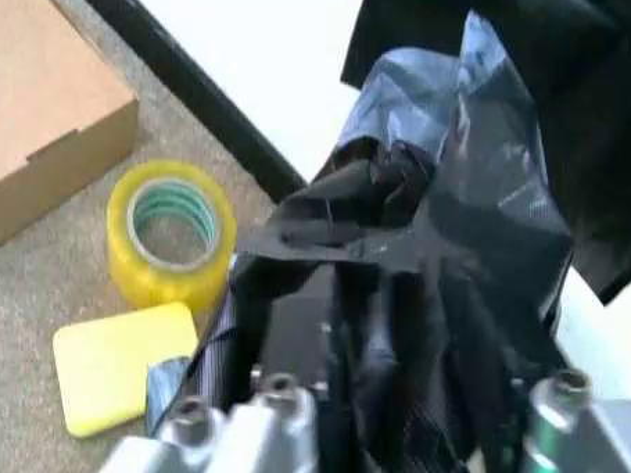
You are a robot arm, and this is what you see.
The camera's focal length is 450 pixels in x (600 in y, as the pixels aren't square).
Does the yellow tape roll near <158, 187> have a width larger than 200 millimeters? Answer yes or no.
No.
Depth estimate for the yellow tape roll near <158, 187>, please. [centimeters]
Around 46.3 centimeters.
